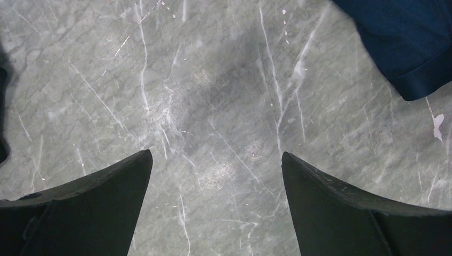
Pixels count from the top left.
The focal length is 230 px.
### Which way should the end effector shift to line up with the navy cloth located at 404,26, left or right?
right

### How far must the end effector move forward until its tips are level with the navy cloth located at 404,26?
approx. 13.8 centimetres

